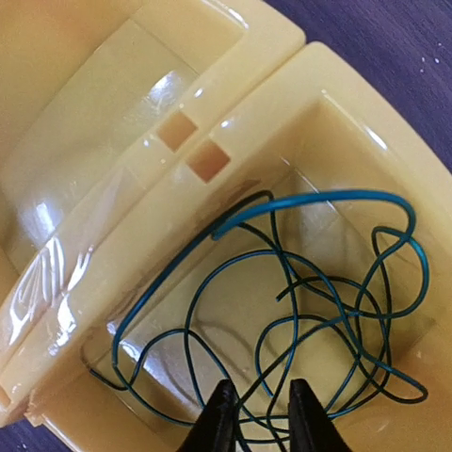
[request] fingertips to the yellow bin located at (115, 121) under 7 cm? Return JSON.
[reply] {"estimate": false}
